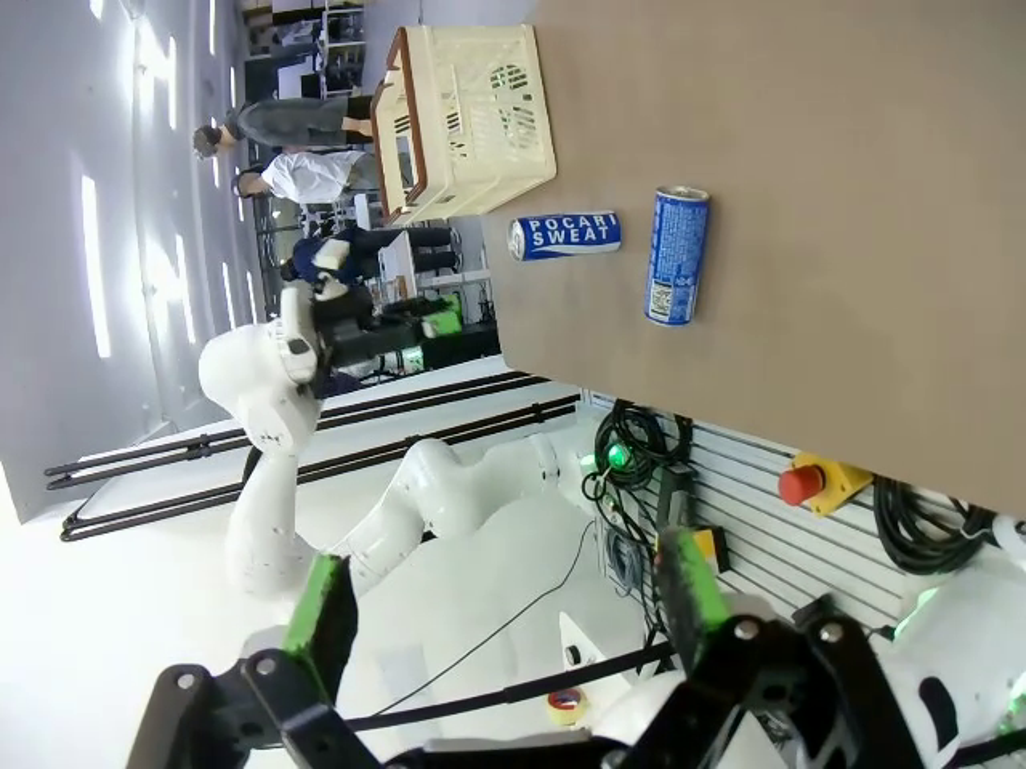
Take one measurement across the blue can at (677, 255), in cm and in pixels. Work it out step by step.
Real size ≈ 4.9 cm
Edges: (651, 253), (701, 258)
Size in the image = √((701 − 651)² + (258 − 253)²) = 50 px
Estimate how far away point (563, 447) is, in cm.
106.6
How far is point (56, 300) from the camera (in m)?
2.422
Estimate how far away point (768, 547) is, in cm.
72.5
